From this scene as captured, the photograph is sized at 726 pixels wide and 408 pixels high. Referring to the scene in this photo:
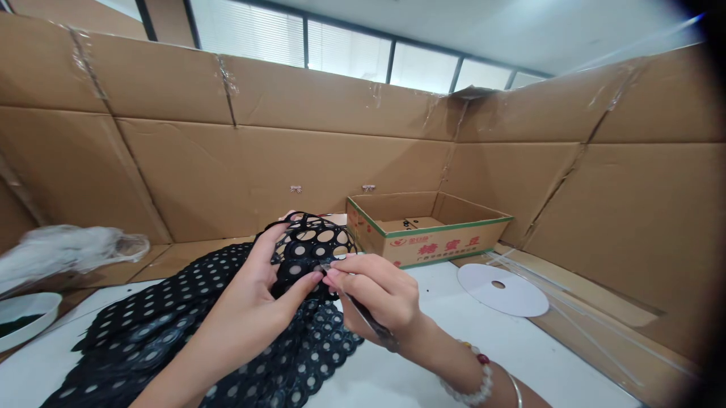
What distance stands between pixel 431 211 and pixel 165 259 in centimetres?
90.8

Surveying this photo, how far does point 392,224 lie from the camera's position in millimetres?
725

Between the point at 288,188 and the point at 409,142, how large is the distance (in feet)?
1.483

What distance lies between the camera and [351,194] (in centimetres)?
64.9

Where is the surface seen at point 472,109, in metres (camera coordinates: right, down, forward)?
(0.380, -0.391, 0.587)

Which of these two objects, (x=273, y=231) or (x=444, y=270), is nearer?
(x=273, y=231)

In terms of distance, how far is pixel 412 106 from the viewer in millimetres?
551

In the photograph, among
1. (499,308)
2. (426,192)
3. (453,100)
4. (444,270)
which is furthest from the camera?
(426,192)

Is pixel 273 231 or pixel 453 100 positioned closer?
pixel 273 231

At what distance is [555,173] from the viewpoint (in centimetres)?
43.2

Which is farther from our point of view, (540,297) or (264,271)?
(540,297)

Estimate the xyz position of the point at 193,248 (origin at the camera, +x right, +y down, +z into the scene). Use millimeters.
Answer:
(-478, 186, 538)

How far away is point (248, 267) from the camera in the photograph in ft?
0.473

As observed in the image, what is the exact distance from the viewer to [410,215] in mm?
771

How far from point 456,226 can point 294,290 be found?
43.1cm

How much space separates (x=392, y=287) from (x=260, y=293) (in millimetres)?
102

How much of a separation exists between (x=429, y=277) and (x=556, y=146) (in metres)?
0.515

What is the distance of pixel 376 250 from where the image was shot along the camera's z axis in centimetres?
45.9

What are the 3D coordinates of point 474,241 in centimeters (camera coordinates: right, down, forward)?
(33.8, 15.3, 51.6)

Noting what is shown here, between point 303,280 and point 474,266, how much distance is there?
541 millimetres

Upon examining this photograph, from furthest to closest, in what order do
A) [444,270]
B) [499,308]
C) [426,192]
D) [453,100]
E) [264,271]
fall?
[426,192] > [453,100] > [444,270] > [499,308] > [264,271]

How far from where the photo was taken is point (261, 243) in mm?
157

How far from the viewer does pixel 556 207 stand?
1.449 feet
